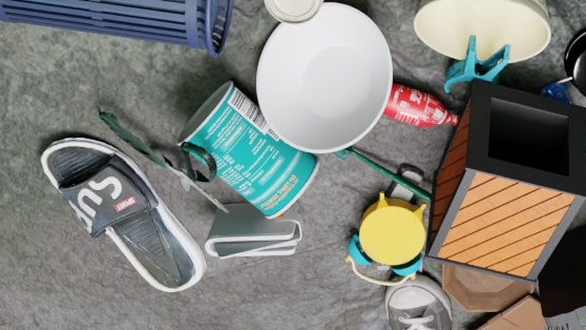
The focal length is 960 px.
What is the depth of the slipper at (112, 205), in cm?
125.7
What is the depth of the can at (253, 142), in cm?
117.4
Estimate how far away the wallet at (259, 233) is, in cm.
122.7
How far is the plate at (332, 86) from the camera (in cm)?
113.1
